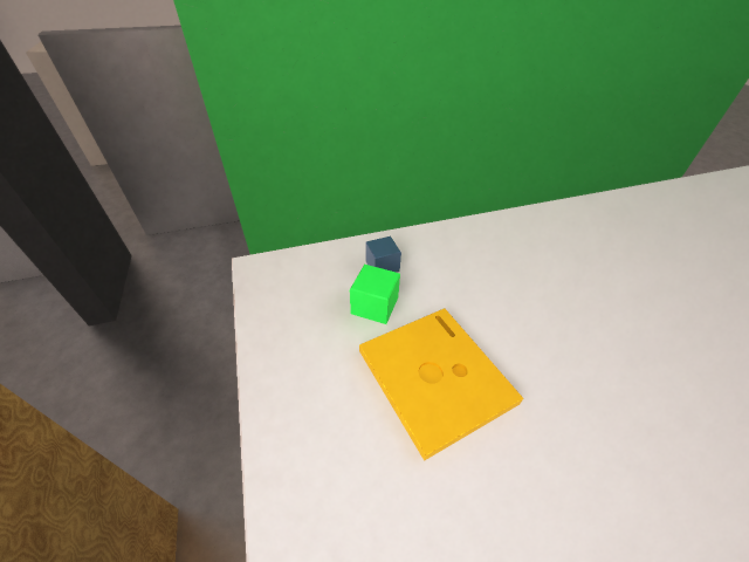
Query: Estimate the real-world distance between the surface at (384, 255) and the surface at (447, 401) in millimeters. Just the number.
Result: 171
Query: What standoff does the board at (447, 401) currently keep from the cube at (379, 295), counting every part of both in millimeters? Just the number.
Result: 15
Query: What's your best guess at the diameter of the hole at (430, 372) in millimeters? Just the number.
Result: 22
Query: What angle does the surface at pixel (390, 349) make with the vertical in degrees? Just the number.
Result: 90
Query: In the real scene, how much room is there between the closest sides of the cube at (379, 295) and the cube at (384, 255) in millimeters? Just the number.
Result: 20
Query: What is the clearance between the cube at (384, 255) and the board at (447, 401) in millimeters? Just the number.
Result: 78
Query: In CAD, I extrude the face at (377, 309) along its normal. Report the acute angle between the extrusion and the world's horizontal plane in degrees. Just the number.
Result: 0
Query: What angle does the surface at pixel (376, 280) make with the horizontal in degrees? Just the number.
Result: 0
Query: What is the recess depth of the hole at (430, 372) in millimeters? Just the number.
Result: 4
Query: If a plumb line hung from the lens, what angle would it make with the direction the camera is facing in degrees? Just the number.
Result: 45
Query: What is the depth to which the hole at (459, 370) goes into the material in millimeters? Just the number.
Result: 5
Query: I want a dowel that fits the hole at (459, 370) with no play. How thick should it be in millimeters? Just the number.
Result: 14
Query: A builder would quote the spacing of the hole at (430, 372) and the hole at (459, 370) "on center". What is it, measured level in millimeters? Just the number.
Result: 27
